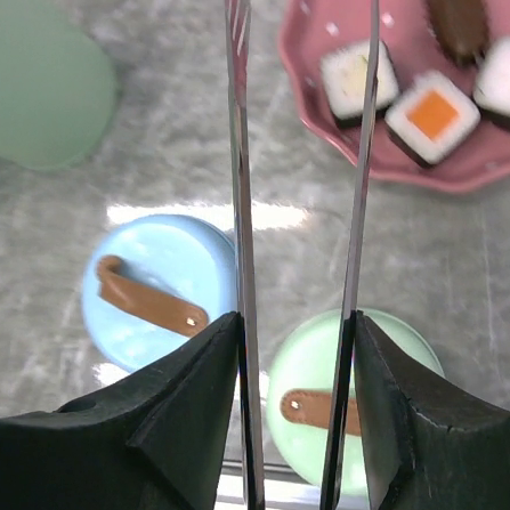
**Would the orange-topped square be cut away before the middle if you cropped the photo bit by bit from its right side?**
yes

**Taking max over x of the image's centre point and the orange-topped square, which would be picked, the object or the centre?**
the object

